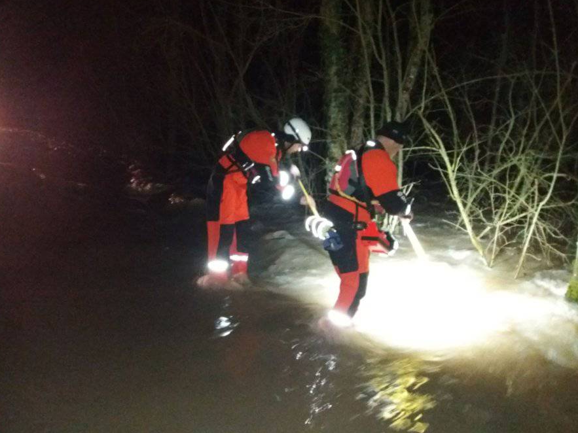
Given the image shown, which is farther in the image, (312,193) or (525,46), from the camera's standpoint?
(312,193)

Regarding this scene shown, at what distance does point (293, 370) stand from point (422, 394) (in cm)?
91

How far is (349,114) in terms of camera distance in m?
8.96

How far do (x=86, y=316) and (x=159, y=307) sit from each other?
2.15 ft

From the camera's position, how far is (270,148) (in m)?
5.04

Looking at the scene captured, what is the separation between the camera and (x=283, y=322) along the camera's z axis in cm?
447

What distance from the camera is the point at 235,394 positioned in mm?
3382

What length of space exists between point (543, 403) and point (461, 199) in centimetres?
383

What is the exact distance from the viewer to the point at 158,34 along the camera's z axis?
11.3 meters

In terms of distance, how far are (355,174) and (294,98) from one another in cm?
751

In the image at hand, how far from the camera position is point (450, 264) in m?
5.94

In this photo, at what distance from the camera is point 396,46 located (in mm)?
6108

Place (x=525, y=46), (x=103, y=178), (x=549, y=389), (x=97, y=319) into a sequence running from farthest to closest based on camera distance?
(x=103, y=178)
(x=525, y=46)
(x=97, y=319)
(x=549, y=389)

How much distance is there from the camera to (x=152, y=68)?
15.1 meters

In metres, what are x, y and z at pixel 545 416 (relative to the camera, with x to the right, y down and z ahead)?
(1.49, 1.17, 2.99)

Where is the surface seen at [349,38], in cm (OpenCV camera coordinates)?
(93, -272, 787)

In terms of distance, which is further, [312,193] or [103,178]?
[103,178]

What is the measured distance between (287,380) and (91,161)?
13746 mm

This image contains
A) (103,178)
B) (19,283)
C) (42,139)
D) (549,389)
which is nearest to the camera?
(549,389)

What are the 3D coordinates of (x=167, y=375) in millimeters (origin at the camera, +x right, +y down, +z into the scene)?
(-850, 1118, 3609)

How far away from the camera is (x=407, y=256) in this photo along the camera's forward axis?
20.6 ft

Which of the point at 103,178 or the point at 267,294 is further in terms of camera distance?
the point at 103,178

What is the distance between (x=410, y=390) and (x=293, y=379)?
0.79 m
